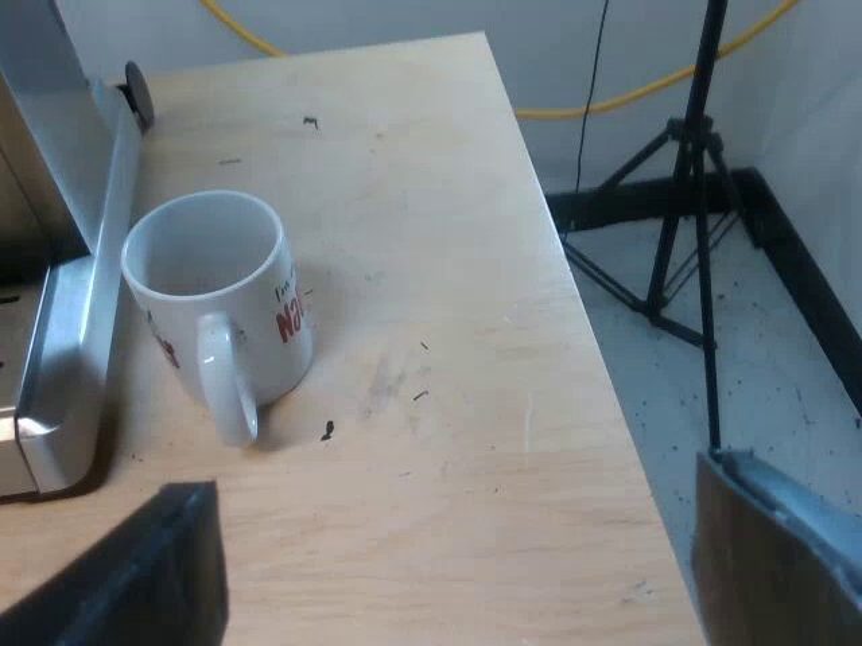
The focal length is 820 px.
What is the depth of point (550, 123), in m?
1.27
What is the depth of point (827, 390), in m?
1.41
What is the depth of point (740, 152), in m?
1.57
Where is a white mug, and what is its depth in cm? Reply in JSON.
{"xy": [222, 303], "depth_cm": 40.3}
